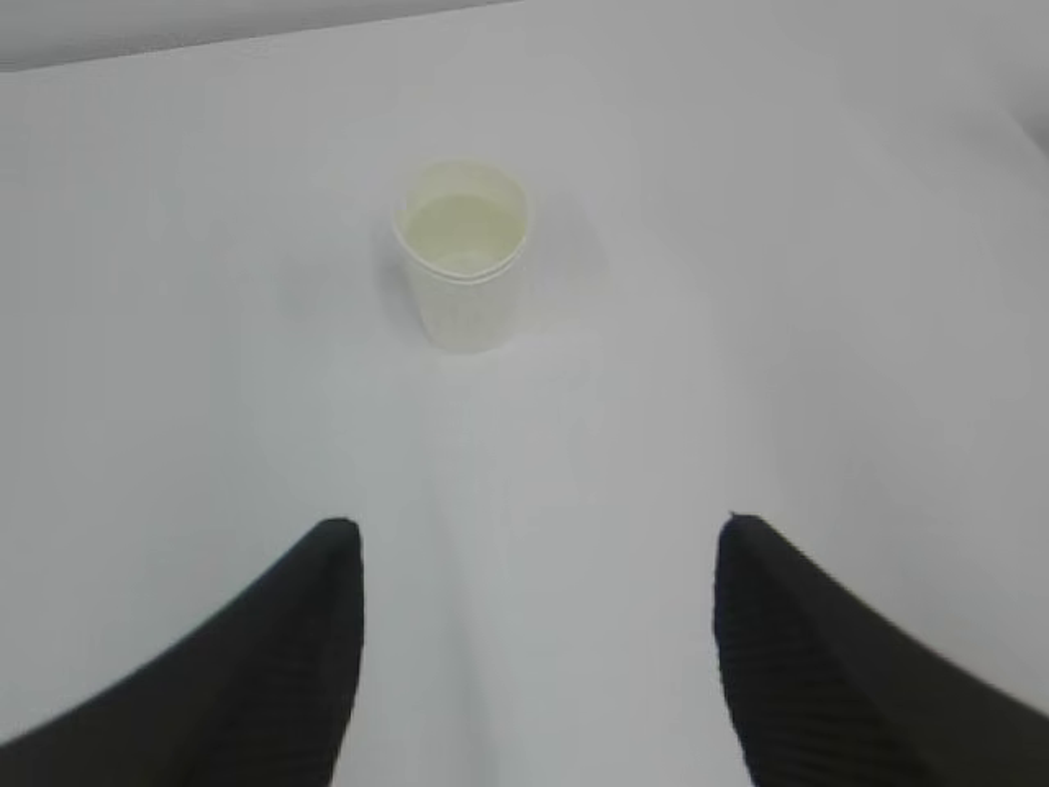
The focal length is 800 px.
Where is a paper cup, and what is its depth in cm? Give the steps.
Pixel: (461, 222)
Opposite edges: (444, 348), (470, 161)
Size in the image = sqrt((470 - 444)**2 + (348 - 161)**2) = 189 px
Physical size ~ 10.1 cm
Distance from the camera = focal length * physical size / size in the image = 800 * 10.1 / 189 = 42.8 cm
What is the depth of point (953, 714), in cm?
7.0
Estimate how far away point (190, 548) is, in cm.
39.3
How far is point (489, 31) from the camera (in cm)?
60.2
